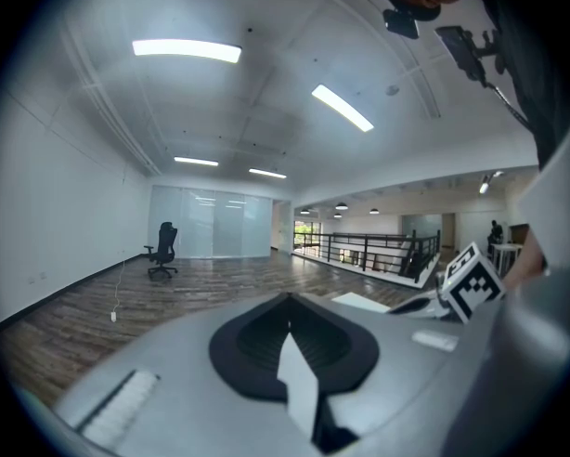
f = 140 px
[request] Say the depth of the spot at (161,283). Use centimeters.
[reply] 183.3
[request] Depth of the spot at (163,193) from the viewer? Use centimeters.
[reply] 329.0
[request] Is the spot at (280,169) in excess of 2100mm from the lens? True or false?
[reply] True.
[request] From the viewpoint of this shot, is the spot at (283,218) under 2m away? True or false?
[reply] False.
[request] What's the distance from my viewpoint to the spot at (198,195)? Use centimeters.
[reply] 379.7
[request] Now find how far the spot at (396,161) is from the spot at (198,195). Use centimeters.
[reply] 515.0
